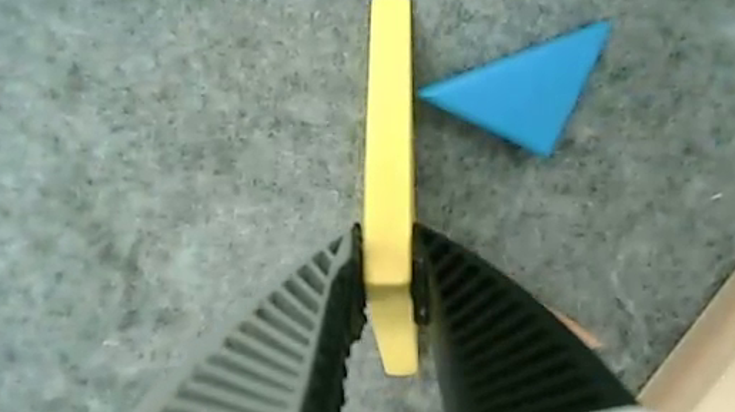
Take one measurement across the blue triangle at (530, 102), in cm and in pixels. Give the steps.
Real span ≈ 2.3 cm
Edges: (512, 54), (550, 154)
Span in the image = √((550 - 512)² + (154 - 54)²) = 107 px
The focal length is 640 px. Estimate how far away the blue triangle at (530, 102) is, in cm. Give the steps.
Depth = focal length × real span / span in the image = 640 × 2.3 / 107 = 13.8 cm
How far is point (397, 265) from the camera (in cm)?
11.9
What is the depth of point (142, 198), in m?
0.139
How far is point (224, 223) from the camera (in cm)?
14.2
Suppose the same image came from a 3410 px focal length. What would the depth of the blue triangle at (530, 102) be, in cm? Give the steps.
Depth = focal length × real span / span in the image = 3410 × 2.3 / 107 = 73.3 cm
